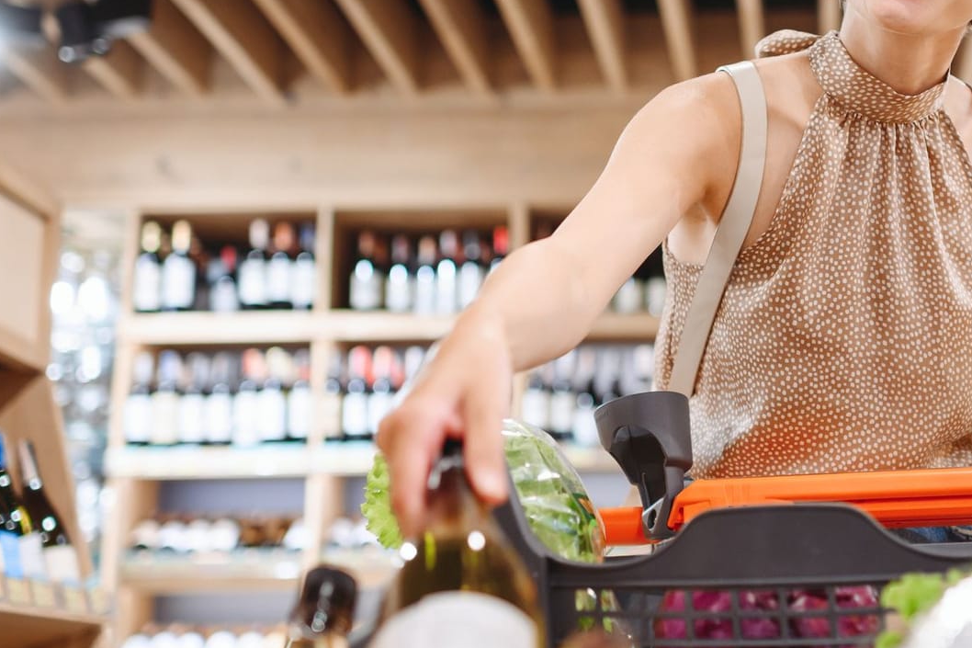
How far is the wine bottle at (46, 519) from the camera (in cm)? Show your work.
Opposite edges: (21, 440), (69, 583)
True size ≈ 34.8 cm
Size in the image = √((69 − 21)² + (583 − 440)²) = 151 px
Focal length ≈ 1450 px
Depth = focal length × true size / size in the image = 1450 × 34.8 / 151 = 334.2 cm
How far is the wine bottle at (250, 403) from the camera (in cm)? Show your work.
Opposite edges: (253, 347), (245, 446)
True size ≈ 37.2 cm
Size in the image = √((253 − 245)² + (446 − 347)²) = 99 px
Depth = focal length × true size / size in the image = 1450 × 37.2 / 99 = 544.8 cm
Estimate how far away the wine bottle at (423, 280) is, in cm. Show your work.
Opposite edges: (426, 234), (424, 315)
True size ≈ 30.8 cm
Size in the image = √((426 − 424)² + (315 − 234)²) = 81 px
Depth = focal length × true size / size in the image = 1450 × 30.8 / 81 = 551.4 cm
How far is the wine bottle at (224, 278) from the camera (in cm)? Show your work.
Opposite edges: (223, 247), (225, 312)
True size ≈ 25.7 cm
Size in the image = √((225 − 223)² + (312 − 247)²) = 65 px
Depth = focal length × true size / size in the image = 1450 × 25.7 / 65 = 573.3 cm
